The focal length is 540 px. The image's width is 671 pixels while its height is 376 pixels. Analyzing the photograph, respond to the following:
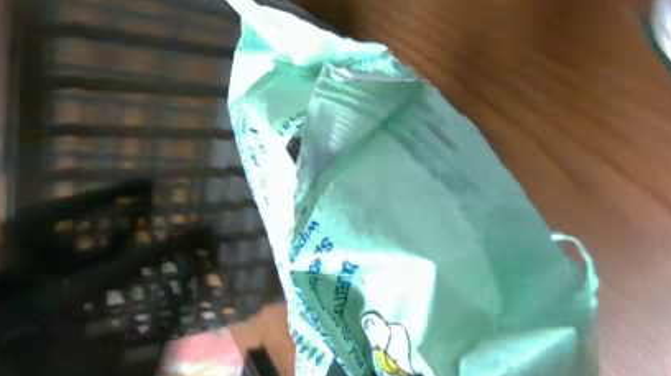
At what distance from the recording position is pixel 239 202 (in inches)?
19.96

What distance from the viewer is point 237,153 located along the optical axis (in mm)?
476

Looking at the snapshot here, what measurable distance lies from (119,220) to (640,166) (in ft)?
0.968

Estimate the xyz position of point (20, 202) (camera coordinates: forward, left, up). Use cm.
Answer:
(39.6, 22.2, -1.0)

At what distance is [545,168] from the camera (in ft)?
1.039

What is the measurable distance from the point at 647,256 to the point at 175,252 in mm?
233

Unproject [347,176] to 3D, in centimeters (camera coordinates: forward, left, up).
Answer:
(8.3, -0.2, 0.2)

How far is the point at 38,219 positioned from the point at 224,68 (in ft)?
0.611

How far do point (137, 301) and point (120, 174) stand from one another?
0.214m

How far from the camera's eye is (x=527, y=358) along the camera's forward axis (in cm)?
7.0

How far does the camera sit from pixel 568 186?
30.2cm

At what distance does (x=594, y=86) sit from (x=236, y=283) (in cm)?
40.1

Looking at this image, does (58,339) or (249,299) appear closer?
(58,339)

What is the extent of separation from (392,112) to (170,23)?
1.164ft

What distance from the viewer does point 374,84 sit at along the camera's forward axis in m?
0.093

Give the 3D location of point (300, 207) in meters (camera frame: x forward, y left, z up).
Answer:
(0.084, 0.005, -0.003)

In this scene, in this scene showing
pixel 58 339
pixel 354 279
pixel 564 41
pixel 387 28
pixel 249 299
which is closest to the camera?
pixel 354 279

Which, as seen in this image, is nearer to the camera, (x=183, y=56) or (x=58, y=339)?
(x=58, y=339)

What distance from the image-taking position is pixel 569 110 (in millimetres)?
302

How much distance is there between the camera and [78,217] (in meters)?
0.316

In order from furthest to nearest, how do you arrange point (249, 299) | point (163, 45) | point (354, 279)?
point (249, 299)
point (163, 45)
point (354, 279)

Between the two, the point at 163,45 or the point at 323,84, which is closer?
the point at 323,84

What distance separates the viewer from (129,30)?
0.391 meters
